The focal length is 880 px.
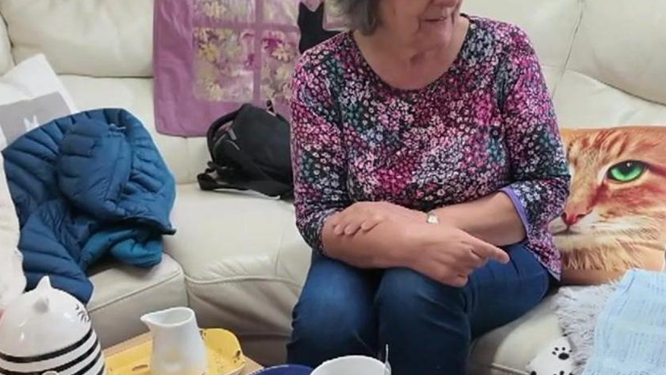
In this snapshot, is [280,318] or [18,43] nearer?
[280,318]

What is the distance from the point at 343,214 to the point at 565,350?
0.41m

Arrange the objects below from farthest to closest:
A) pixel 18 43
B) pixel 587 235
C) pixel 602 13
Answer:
1. pixel 18 43
2. pixel 602 13
3. pixel 587 235

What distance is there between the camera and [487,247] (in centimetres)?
133

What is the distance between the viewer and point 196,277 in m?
1.81

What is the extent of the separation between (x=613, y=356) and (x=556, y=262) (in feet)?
0.93

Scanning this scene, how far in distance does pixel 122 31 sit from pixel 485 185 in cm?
142

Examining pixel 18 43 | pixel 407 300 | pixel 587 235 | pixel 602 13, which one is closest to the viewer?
pixel 407 300

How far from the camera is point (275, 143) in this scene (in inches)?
88.7

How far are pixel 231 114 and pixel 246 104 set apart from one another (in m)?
0.05

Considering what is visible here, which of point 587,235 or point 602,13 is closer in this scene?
point 587,235

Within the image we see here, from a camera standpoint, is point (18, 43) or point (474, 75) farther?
point (18, 43)

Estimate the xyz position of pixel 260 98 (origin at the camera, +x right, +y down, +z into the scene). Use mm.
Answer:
(-198, -246, 2454)

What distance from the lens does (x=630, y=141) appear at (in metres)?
1.76

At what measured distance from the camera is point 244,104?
2408mm

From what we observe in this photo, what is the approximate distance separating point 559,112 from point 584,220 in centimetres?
43

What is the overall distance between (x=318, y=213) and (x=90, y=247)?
529 mm

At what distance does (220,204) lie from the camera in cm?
211

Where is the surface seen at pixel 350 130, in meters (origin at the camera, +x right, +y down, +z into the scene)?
(0.03, -0.10, 1.48)

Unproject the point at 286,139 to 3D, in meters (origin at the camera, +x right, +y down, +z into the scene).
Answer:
(-0.12, -0.12, 2.28)

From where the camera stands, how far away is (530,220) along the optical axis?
1455 mm

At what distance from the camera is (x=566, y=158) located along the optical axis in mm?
1577

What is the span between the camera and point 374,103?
148 cm
